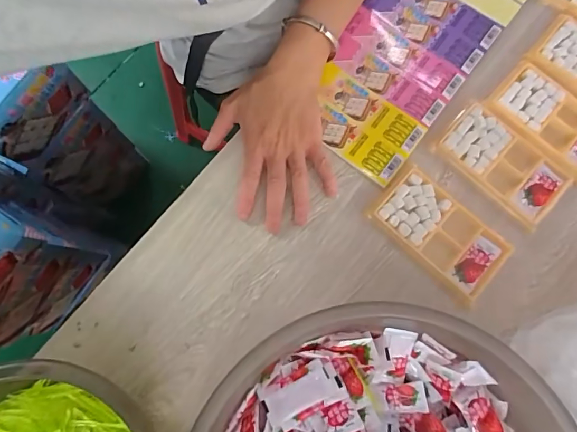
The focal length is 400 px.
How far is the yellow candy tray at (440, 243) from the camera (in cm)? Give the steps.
Edges: (385, 188), (492, 278)
True span ≈ 14.0 cm
Span in the image = sqrt((492 - 385)^2 + (278 - 188)^2) = 140 px
Distance = focal length * true span / span in the image = 400 * 14.0 / 140 = 40.0 cm
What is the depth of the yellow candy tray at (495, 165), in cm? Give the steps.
Edges: (452, 122), (553, 207)
True span ≈ 13.7 cm
Span in the image = sqrt((553 - 452)^2 + (207 - 122)^2) = 132 px
Distance = focal length * true span / span in the image = 400 * 13.7 / 132 = 41.5 cm
